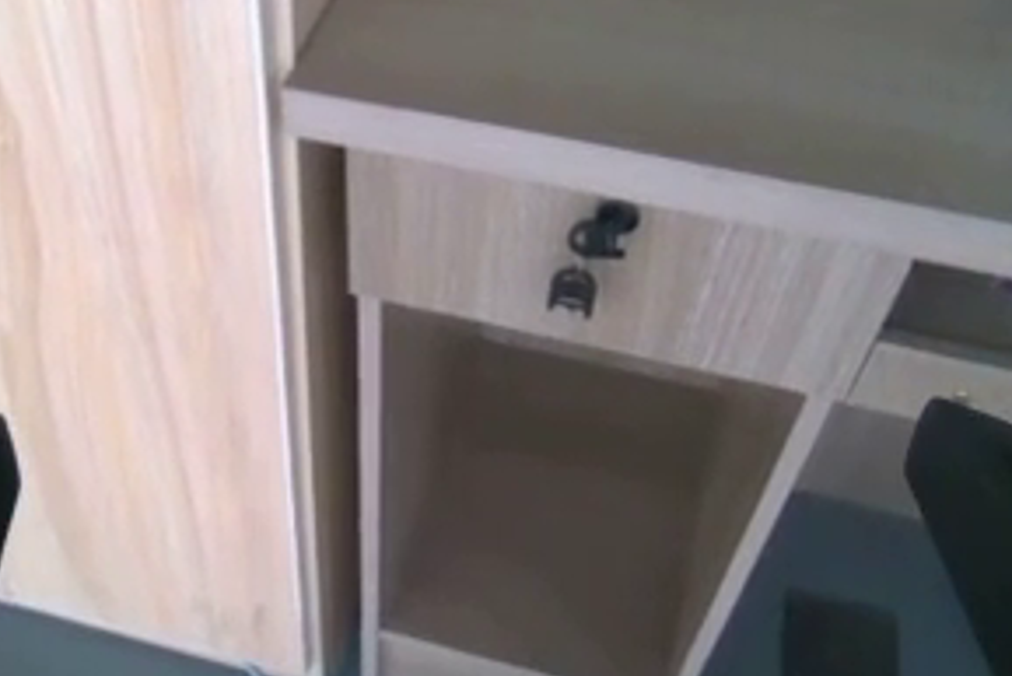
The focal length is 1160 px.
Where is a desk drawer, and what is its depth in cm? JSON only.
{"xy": [744, 302], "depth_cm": 63.9}
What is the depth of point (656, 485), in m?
1.173
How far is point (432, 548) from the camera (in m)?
1.124
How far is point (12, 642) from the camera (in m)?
1.195
